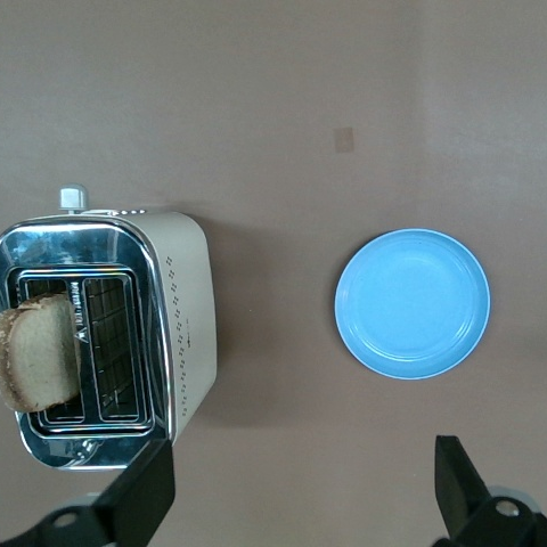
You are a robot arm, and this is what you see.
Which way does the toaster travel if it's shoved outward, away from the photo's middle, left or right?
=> left
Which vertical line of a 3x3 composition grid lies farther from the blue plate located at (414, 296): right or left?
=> left
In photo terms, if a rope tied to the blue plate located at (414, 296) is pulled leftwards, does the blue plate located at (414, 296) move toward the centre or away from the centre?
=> toward the centre
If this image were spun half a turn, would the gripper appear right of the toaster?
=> no
